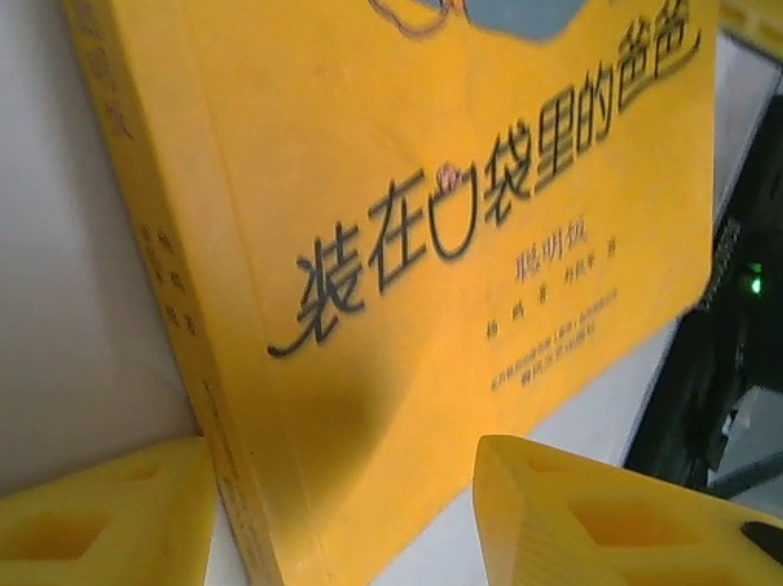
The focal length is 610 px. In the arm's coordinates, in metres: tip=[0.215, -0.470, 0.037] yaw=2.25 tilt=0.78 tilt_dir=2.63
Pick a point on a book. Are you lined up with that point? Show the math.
Book: pixel (457, 181)
Spot straight below the gripper: (337, 462)
Error right in the picture ≈ 0.025 m
Error up in the picture ≈ 0.043 m
Picture right, in the arm's axes = (cos(yaw), sin(yaw)) = (cos(2.25), sin(2.25)) = (-0.628, 0.778)
Picture up, in the arm's axes = (-sin(yaw), cos(yaw)) = (-0.778, -0.628)
Move = error right × picture right + error up × picture up = 0.025 × (-0.628, 0.778) + 0.043 × (-0.778, -0.628) = (-0.049, -0.008) m
Target = tip + move = (0.215, -0.470) + (-0.049, -0.008) = (0.166, -0.478) m
Length of the move = √((-0.049)² + (-0.008)²) = 0.050 m
Lined up (within 0.02 m)? 0.050 ≥ 0.02, so no
